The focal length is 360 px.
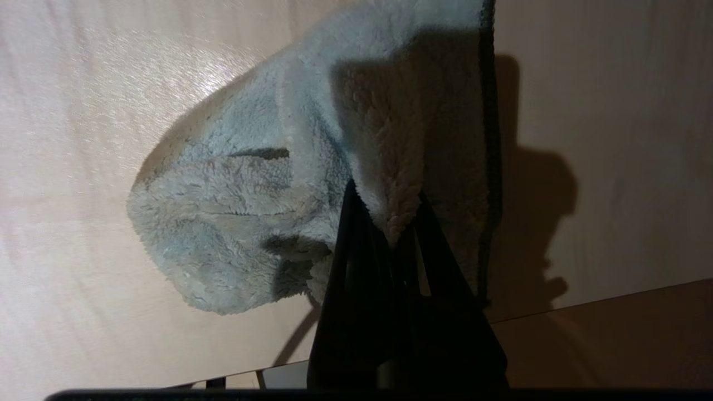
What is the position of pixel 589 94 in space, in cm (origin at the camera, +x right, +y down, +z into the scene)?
(12.0, -5.5, 18.4)

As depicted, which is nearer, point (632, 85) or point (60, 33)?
point (60, 33)

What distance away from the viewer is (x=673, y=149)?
0.198 metres

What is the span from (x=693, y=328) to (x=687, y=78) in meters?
0.153

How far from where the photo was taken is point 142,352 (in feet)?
0.647

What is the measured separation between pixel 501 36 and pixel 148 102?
0.169 metres

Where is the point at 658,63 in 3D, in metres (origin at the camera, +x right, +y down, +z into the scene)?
(0.155, -0.071, 0.184)

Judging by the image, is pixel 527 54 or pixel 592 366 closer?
pixel 527 54

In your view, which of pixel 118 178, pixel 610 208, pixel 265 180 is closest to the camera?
pixel 265 180

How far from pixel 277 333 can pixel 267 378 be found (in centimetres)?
2.8

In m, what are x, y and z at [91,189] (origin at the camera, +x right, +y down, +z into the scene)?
(-0.128, -0.006, 0.173)

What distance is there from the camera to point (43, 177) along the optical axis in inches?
6.69

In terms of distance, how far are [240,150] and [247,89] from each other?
2.5cm

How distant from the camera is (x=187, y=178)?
0.146m

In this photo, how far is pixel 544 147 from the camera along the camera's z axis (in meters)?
0.190

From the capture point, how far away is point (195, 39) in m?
0.161

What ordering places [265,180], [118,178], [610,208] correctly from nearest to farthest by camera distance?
1. [265,180]
2. [118,178]
3. [610,208]

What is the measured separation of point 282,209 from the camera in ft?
0.473

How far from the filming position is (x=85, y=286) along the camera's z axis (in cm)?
18.5

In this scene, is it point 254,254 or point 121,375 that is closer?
point 254,254

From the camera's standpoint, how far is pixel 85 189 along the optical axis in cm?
17.3

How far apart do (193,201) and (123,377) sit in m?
0.128

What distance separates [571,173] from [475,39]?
9.2 centimetres
